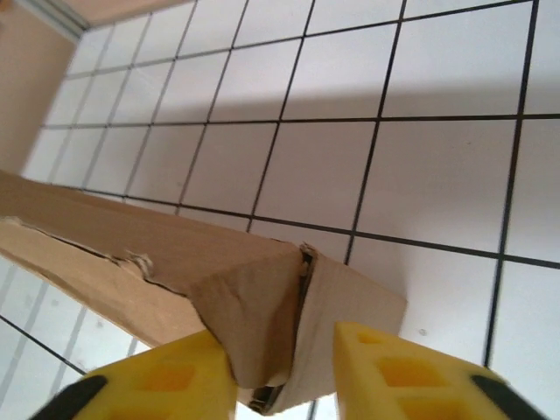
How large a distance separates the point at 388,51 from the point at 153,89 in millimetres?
318

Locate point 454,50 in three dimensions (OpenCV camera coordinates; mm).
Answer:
(141, -132, 276)

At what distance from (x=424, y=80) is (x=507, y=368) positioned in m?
0.21

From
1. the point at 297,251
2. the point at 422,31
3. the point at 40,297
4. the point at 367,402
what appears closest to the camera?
the point at 367,402

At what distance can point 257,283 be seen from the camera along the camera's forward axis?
87 mm

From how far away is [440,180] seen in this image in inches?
9.89

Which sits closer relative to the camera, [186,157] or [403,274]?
[403,274]

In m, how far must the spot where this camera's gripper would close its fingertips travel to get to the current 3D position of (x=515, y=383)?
0.18

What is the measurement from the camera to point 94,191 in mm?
466

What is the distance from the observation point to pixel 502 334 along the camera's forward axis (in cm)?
20.6

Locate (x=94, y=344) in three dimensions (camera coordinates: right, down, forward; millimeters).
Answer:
(-204, 143, 375)

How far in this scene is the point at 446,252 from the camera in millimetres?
235

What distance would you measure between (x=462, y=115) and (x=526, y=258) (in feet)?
0.37

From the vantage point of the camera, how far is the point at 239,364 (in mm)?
82

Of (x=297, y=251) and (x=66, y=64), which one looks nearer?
(x=297, y=251)

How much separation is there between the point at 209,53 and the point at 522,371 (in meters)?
0.44

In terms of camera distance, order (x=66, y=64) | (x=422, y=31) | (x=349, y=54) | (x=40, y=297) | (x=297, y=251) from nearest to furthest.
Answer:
(x=297, y=251) → (x=422, y=31) → (x=349, y=54) → (x=40, y=297) → (x=66, y=64)

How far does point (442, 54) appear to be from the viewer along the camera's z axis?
0.918ft

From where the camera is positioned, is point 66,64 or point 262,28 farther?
point 66,64

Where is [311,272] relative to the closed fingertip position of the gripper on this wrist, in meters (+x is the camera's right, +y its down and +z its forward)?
(0.008, -0.017, 0.010)

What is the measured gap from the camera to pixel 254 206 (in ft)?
1.07

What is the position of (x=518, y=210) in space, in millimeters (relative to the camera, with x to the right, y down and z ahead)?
(155, -2, 222)

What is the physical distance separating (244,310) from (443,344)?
0.19 meters

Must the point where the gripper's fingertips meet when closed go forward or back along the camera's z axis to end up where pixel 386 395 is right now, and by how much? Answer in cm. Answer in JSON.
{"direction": "back", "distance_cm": 3.6}

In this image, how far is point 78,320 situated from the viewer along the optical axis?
0.40 meters

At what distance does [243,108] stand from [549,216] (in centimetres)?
28.6

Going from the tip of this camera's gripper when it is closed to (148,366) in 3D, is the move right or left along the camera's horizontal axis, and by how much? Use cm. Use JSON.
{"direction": "left", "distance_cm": 2.9}
